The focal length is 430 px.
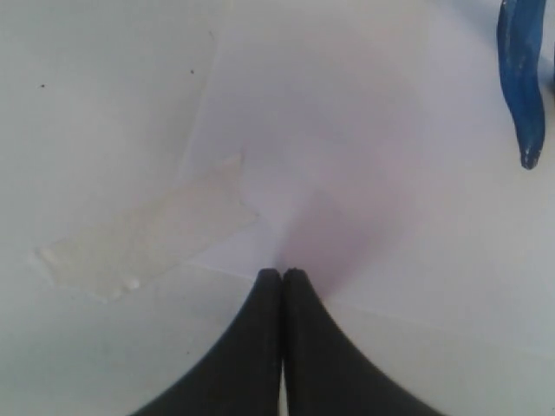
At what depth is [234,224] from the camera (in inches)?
4.70

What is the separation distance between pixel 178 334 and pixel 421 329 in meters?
0.075

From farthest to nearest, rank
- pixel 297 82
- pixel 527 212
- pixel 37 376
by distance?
pixel 527 212, pixel 297 82, pixel 37 376

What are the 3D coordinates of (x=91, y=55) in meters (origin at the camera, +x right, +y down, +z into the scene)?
(-0.048, -0.035, 0.111)

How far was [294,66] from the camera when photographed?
129 mm

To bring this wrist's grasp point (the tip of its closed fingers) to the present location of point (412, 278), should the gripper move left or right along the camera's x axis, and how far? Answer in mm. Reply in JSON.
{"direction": "right", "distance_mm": 41}

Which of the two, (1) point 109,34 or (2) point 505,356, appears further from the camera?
(2) point 505,356

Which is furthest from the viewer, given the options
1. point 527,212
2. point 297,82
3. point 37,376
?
point 527,212

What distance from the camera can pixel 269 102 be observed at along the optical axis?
125mm

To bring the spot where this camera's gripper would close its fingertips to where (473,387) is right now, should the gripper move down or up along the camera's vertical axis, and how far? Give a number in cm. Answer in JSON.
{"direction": "down", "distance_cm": 3.2}

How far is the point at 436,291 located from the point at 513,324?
32 mm

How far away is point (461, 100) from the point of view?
0.146m

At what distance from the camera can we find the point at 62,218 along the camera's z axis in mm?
106

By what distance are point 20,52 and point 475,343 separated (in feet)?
0.514

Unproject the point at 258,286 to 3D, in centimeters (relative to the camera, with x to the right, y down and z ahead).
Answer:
(-0.4, 2.4, 10.4)

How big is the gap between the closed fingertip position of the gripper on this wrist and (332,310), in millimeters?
17

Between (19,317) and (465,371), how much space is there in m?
0.129

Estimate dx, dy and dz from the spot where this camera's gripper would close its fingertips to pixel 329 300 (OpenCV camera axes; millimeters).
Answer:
(14, 1, 7)

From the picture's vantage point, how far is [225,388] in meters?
0.065

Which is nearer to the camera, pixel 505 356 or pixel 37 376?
pixel 37 376

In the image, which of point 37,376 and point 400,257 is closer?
point 37,376

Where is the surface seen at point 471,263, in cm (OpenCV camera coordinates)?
(6.4, 2.5, 14.2)

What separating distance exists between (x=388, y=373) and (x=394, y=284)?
26 millimetres

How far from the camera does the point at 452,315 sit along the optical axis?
0.138 meters

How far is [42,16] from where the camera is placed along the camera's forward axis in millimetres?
109

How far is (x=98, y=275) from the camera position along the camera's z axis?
10.8cm

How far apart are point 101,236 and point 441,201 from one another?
0.104 m
